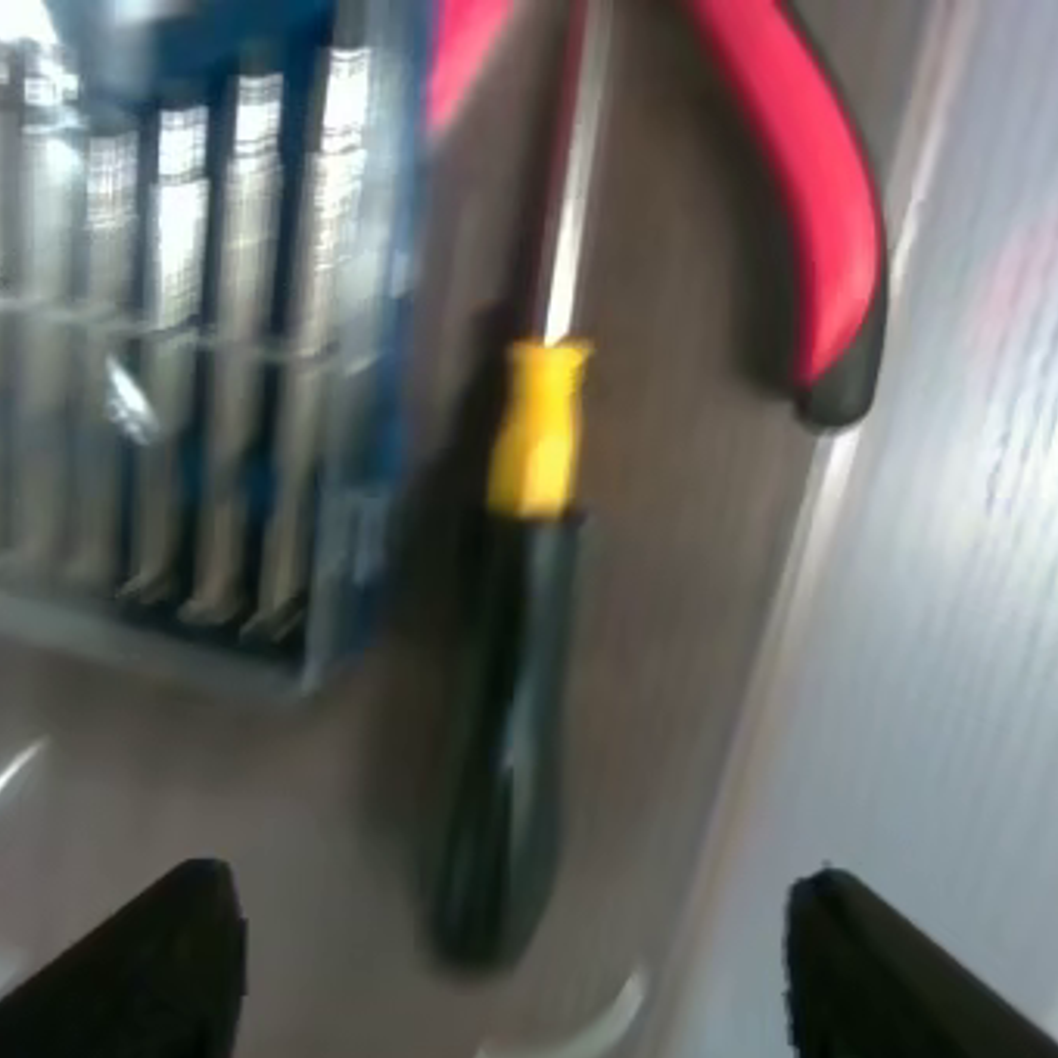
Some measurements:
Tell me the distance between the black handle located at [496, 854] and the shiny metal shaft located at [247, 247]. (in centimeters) 10.2cm
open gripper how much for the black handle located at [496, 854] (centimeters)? 1.6cm
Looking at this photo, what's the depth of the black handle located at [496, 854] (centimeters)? 16.8cm
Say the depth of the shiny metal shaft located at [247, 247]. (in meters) 0.136m
